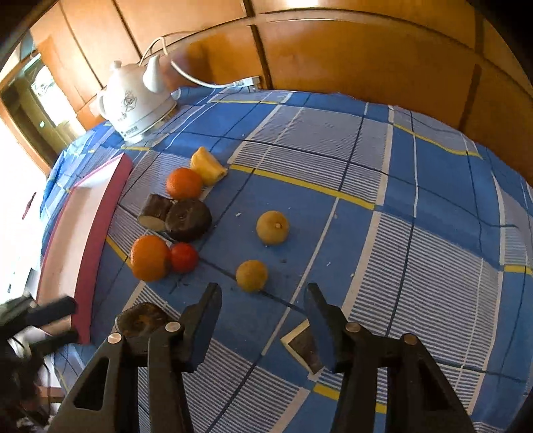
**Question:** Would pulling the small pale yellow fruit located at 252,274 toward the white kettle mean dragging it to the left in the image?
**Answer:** Yes

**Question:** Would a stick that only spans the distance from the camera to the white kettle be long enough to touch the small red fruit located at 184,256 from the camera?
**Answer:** Yes

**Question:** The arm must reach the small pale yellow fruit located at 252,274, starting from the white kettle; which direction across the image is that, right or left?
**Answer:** Right

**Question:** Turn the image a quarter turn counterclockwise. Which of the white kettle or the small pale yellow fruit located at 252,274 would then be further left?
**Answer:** The white kettle

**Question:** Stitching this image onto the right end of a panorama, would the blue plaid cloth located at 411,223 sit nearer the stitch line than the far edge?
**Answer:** No

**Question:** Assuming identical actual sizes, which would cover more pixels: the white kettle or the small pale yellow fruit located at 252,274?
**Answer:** The small pale yellow fruit

